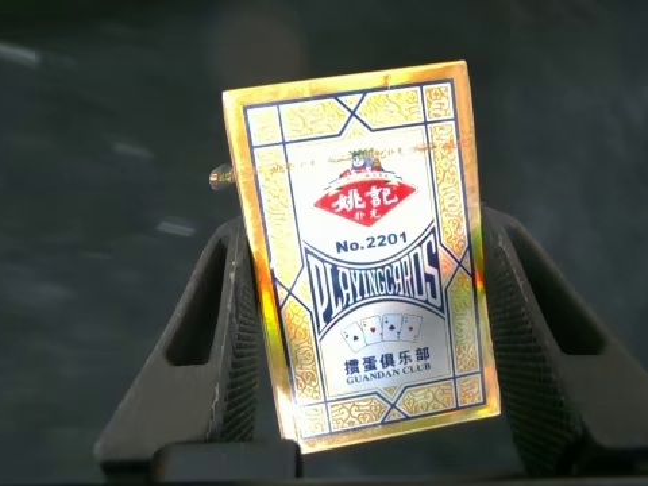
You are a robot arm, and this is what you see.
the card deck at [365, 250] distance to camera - 10.0 centimetres
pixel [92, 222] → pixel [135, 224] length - 1.7 centimetres
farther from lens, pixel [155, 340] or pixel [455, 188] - pixel [155, 340]
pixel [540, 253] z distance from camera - 9.2 centimetres
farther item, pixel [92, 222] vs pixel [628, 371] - pixel [92, 222]
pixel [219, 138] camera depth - 18.5 centimetres
